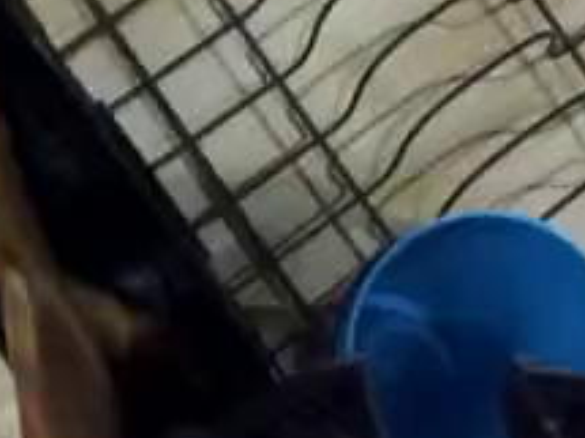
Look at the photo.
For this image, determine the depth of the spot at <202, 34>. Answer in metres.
0.398 m
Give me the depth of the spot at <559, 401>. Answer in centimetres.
17.3 cm
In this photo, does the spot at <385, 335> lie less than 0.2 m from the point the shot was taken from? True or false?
false
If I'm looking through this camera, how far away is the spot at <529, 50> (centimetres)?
43.1 cm
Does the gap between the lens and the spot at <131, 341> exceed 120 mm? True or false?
true
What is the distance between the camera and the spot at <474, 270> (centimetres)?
30.3 cm
